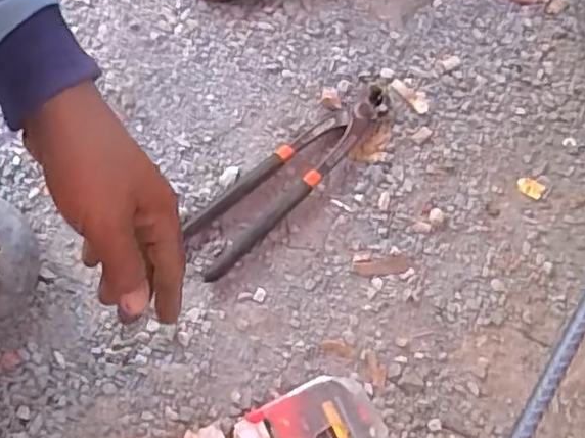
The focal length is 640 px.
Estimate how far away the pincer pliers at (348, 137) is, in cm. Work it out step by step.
Edges: (203, 272), (388, 107)
True span across the line of sight ≈ 21.0 cm
Span in the image = sqrt((388 - 203)^2 + (272 - 107)^2) = 248 px
Distance = focal length * true span / span in the image = 640 * 21.0 / 248 = 54.2 cm
